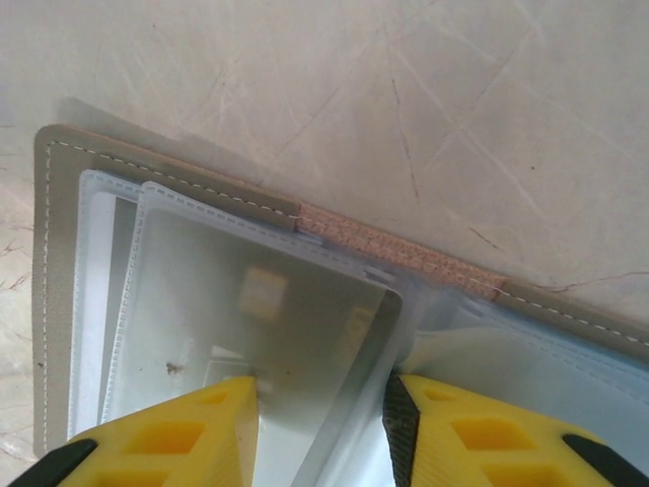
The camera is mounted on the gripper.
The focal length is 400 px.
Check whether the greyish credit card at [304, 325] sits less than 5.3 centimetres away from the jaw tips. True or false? true
